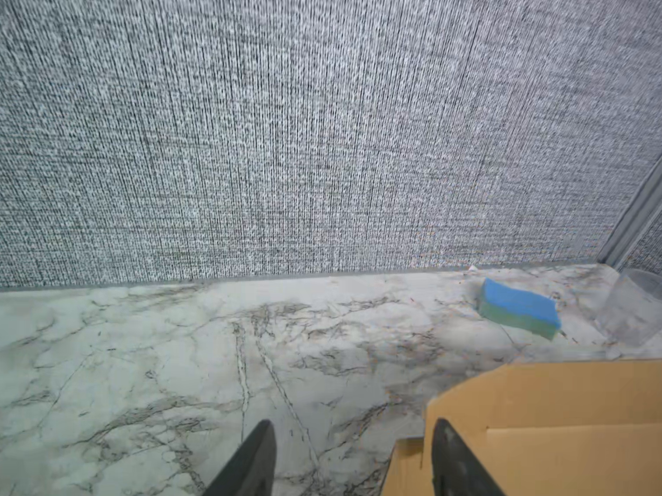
If a hand at the photo's centre reaches for the green underside, does it go left or right?
right

If a perception system reported the green underside's side relative to the gripper in the camera view without error, which side would it report, left or right?
right

If the sponge must leave the photo by the nearest side, which way does it travel, right or left?
right

